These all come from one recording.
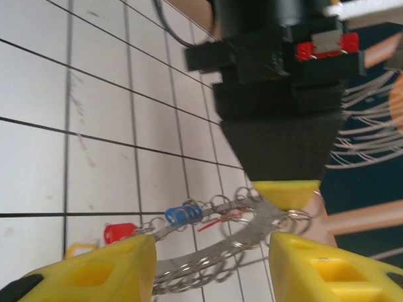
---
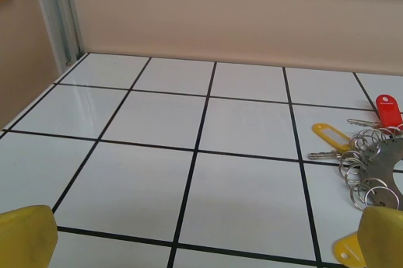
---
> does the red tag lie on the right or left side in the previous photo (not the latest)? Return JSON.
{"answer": "left"}
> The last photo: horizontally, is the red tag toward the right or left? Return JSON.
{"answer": "right"}
